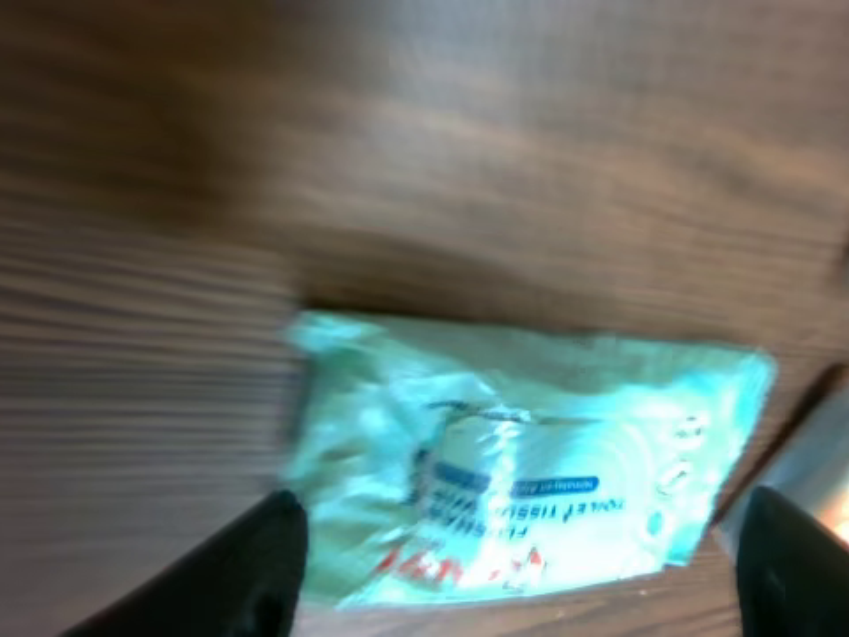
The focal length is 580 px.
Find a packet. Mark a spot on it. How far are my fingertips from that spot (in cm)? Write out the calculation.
Where the fingertips would meet: pixel (499, 523), depth: about 9.5 cm
Packet: pixel (515, 457), depth: about 13.4 cm
Ahead = object depth - fingertip depth = 13.4 - 9.5 = 3.9 cm
Right of the fingertips: about 0.3 cm
Down from the fingertips: about -0.2 cm
Distance = sqrt(ahead^2 + right^2 + down^2) = sqrt(3.9^2 + 0.3^2 + (-0.2)^2) = 3.9 cm
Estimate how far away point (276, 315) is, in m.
0.131
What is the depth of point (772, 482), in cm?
19.6
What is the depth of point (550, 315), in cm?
15.1
